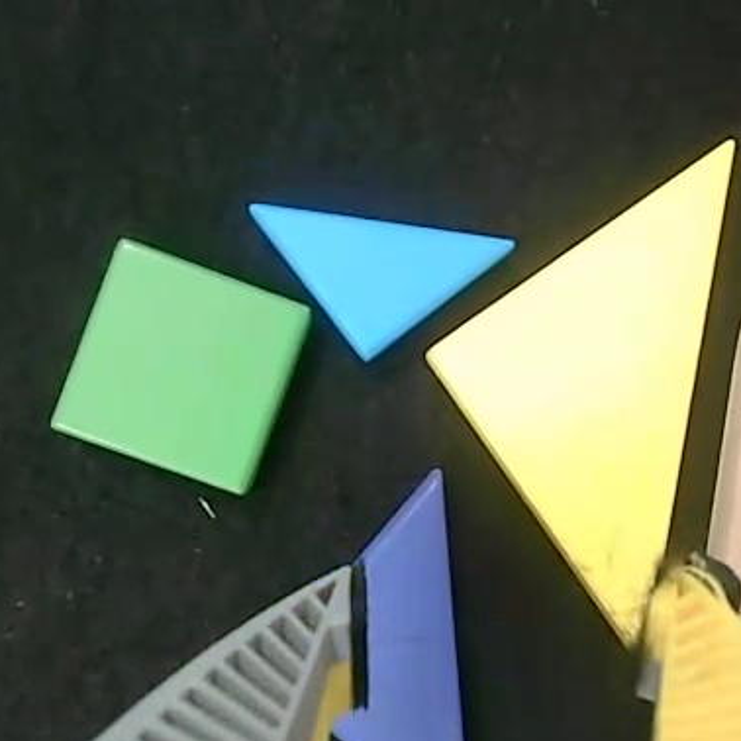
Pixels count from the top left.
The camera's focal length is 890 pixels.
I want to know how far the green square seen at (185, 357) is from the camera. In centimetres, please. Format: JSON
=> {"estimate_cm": 15.0}
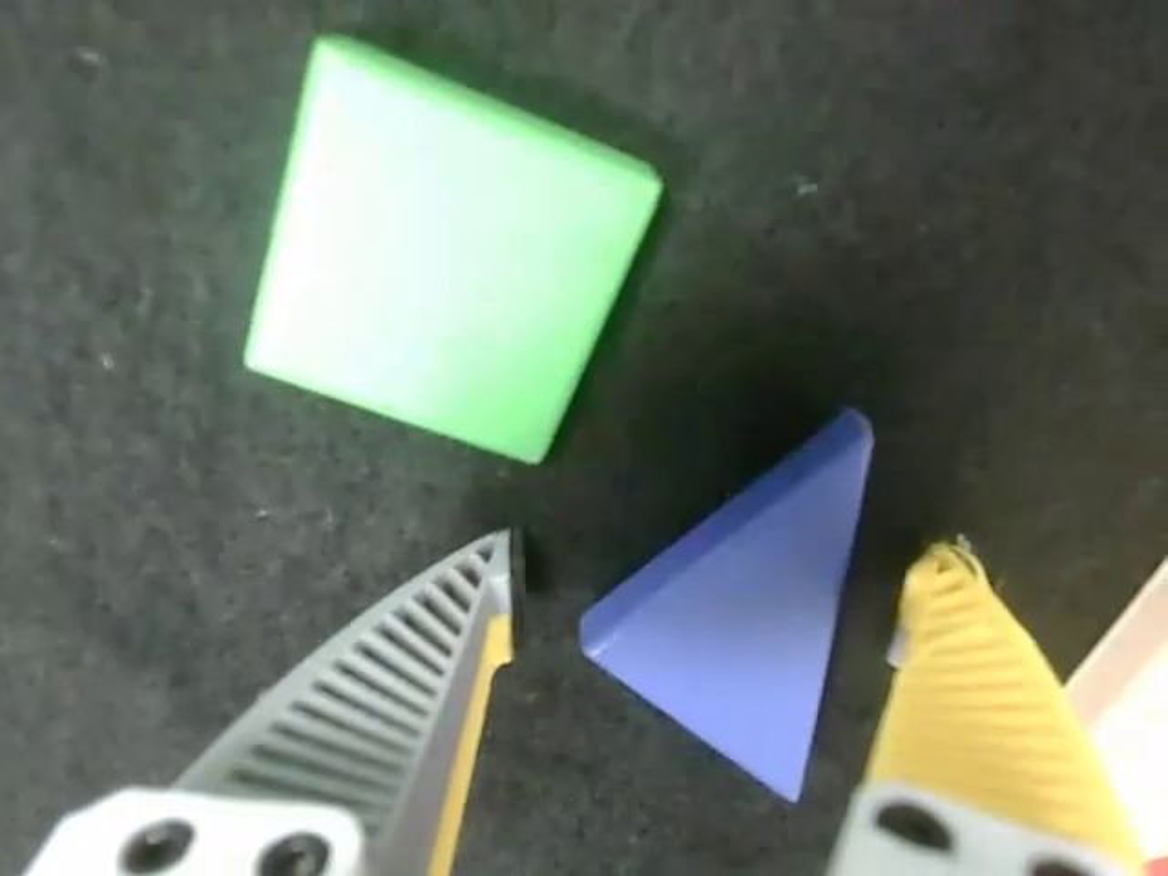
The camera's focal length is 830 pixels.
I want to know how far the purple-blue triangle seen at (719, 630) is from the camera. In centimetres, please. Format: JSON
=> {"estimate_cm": 10.8}
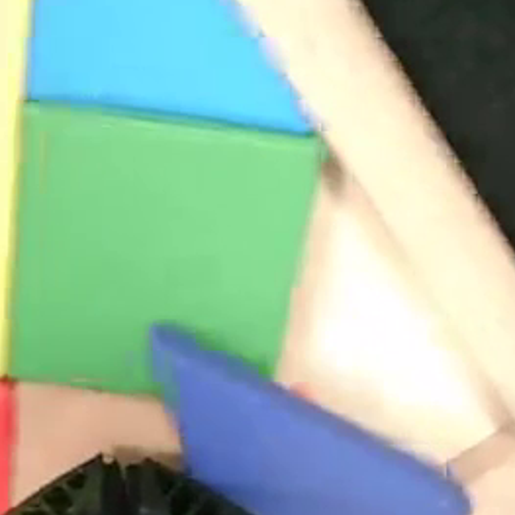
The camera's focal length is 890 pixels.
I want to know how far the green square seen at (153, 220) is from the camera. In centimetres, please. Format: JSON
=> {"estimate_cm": 11.3}
